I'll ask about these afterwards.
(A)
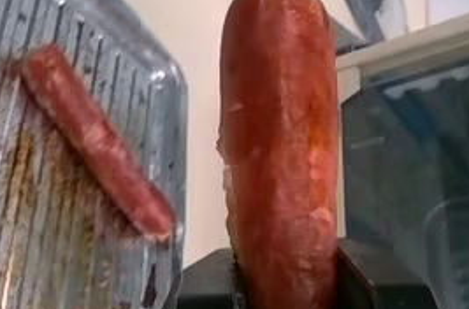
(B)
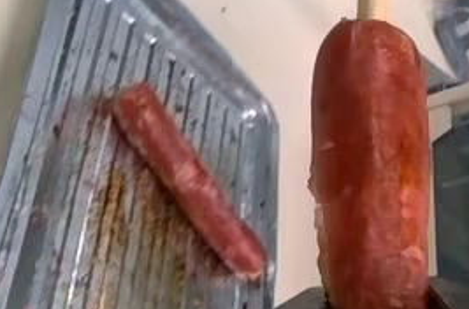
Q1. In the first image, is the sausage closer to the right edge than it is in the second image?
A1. no

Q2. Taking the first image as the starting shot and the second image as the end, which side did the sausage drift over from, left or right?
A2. left

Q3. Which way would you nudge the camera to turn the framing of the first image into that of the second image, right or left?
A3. left

